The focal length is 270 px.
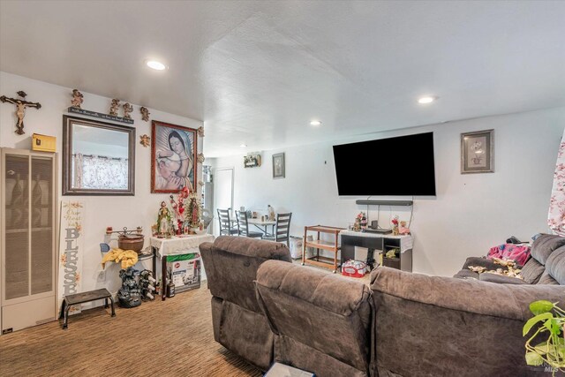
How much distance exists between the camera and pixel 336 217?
524cm

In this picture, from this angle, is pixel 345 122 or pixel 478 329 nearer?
pixel 478 329

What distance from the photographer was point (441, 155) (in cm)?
404

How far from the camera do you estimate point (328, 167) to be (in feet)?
17.5

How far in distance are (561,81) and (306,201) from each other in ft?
13.2

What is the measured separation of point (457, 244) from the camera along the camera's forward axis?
12.6 ft

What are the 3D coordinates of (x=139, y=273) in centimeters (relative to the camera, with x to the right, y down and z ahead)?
(-172, 102, 327)

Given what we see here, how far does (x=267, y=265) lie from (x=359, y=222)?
346cm

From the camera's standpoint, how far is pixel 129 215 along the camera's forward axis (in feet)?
10.8

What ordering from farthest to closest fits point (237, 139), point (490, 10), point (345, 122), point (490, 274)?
point (237, 139), point (345, 122), point (490, 274), point (490, 10)

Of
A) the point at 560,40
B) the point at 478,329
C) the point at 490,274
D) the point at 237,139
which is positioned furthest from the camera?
the point at 237,139

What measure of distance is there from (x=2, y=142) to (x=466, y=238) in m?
5.40

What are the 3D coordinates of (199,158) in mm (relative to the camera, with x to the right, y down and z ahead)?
(-1228, -447, 4043)

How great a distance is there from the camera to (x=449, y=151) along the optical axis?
3975 millimetres

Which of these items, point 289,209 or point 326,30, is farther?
point 289,209

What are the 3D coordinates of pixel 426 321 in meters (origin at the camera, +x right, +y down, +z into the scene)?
(0.58, 0.54, 1.10)

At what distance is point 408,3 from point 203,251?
2087 millimetres

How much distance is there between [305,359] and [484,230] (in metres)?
3.36

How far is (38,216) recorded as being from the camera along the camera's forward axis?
8.46 ft

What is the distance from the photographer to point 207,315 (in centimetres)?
289

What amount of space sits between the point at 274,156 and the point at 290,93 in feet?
11.3

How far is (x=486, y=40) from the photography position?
1.81 metres

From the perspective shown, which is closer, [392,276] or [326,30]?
[392,276]
